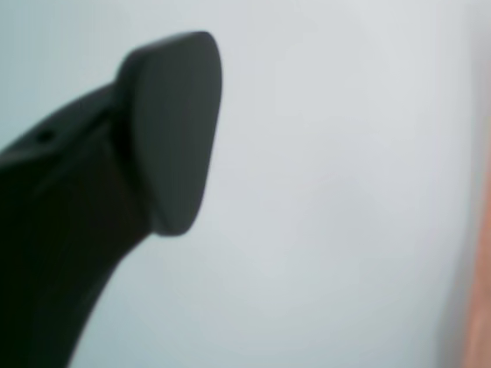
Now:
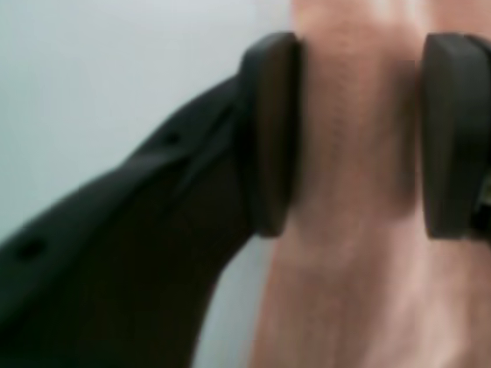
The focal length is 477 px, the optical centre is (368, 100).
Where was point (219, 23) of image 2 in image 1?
[482, 38]
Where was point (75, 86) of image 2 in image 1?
[376, 80]
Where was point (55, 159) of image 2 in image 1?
[363, 130]
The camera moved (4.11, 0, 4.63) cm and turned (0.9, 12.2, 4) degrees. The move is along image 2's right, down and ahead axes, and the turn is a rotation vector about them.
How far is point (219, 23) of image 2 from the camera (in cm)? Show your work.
In image 1: (482, 38)
Lens distortion: small
Corrected for the turn = (482, 38) rotated by (-0.9, -12.2, -4) degrees = (374, 43)
Parallax in x = 374 − 219 = 155 px
Pixels from centre = 374 − 368 = 6 px
Depth = (focal length × move right − pixels from centre × move ahead) ÷ parallax = (477 × 4.11 − 6 × 4.63) ÷ 155 = (1960.47 − 27.78) ÷ 155 = 1932.69 ÷ 155 = 12.5 cm
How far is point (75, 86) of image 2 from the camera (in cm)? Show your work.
In image 1: (376, 80)
Lens distortion: small
Corrected for the turn = (376, 80) rotated by (-0.9, -12.2, -4) degrees = (272, 90)
Parallax in x = 272 − 75 = 197 px
Pixels from centre = 272 − 368 = -96 px
Depth = (focal length × move right − pixels from centre × move ahead) ÷ parallax = (477 × 4.11 − (-96) × 4.63) ÷ 197 = (1960.47 − (-444.48)) ÷ 197 = 2404.95 ÷ 197 = 12.2 cm
